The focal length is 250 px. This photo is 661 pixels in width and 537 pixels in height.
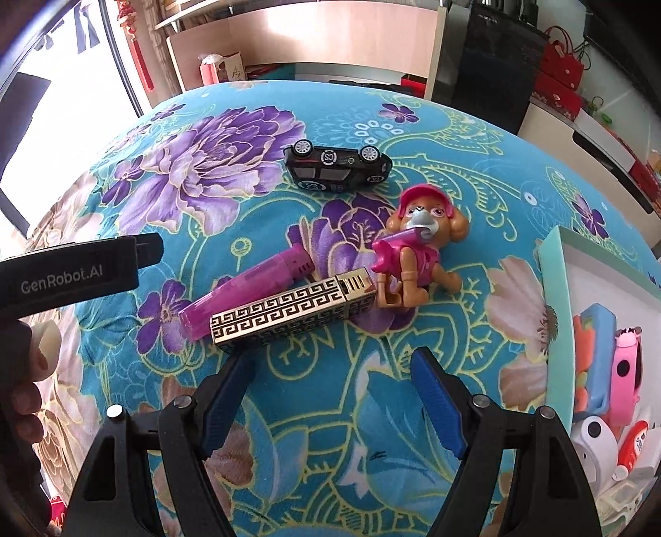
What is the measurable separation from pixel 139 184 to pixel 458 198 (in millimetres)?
297

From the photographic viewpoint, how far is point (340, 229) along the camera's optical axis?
156 mm

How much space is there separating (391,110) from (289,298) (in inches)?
9.29

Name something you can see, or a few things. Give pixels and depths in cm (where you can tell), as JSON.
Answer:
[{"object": "floral blanket", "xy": [330, 433], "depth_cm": 10.2}, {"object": "pink gadget", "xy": [624, 371]}, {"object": "blue case", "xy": [595, 362]}]

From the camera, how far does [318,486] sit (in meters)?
0.088

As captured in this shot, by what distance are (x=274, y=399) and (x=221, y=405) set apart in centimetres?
3.7

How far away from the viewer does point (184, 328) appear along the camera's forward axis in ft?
0.406

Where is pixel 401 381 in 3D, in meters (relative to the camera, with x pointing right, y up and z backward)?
(0.035, -0.047, -0.113)

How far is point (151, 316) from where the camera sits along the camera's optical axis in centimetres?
12.6

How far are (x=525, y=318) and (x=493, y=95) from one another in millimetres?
1126

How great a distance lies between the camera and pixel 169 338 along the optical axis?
0.397 ft

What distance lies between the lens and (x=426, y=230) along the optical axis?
0.374 ft

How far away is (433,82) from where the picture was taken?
0.584m

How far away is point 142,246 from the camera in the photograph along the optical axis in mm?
108

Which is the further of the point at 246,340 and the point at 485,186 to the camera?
the point at 485,186

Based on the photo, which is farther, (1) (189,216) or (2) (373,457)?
(1) (189,216)

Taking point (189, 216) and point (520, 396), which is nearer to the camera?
point (520, 396)

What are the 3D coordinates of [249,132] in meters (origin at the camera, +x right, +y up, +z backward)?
(-0.082, 0.156, -0.217)
